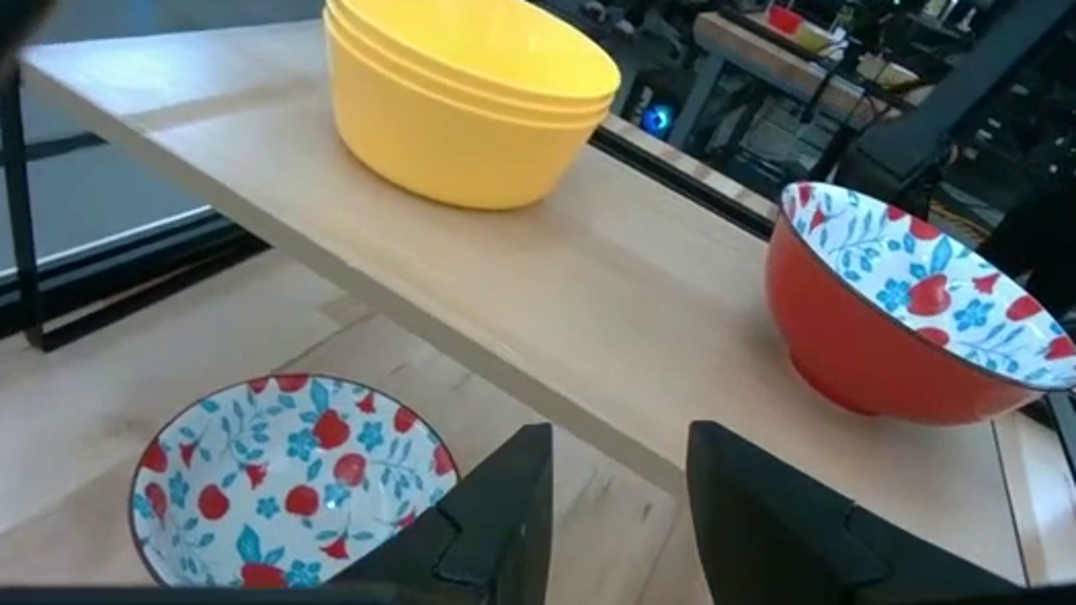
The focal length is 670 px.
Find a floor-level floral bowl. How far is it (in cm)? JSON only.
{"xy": [296, 466], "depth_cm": 30.4}
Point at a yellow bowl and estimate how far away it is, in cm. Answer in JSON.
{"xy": [472, 158], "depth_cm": 24.4}
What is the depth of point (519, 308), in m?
0.23
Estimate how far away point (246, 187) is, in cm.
22.9
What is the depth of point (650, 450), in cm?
20.1
